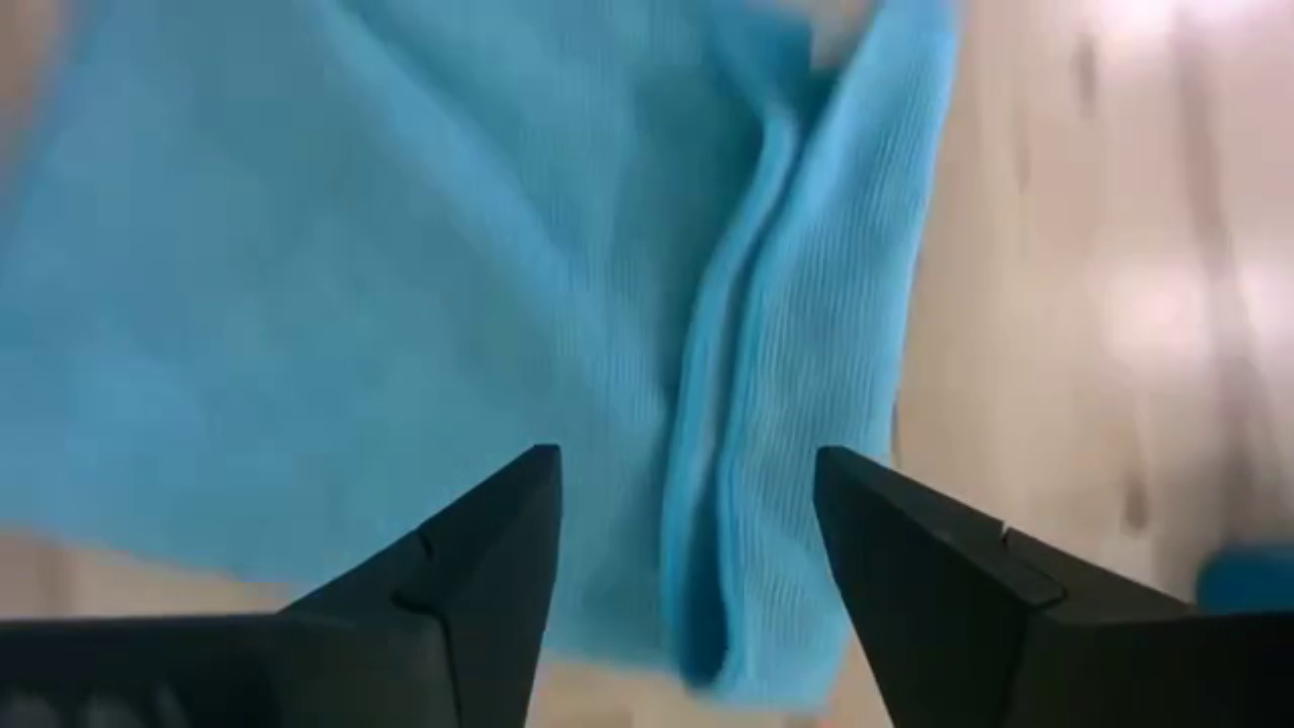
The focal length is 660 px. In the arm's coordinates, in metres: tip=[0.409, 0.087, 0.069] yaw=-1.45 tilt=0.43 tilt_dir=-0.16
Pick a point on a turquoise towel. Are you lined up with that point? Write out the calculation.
Turquoise towel: pixel (419, 235)
Spot straight below the gripper: (650, 447)
Error right in the image ≈ -0.064 m
Error up in the image ≈ 0.059 m
Image right, in the arm's axes = (cos(yaw), sin(yaw)) = (cos(-1.45), sin(-1.45)) = (0.121, -0.993)
Image up, in the arm's axes = (-sin(yaw), cos(yaw)) = (0.993, 0.121)
Move = error right * image right + error up * image up = -0.064 * (0.121, -0.993) + 0.059 * (0.993, 0.121) = (0.051, 0.071) m
New position = tip + move = (0.409, 0.087) + (0.051, 0.071) = (0.460, 0.158) m
Distance to move = sqrt(0.051^2 + 0.071^2) = 0.087 m
Lined up (within 0.02 m)? 0.087 >= 0.02, so no
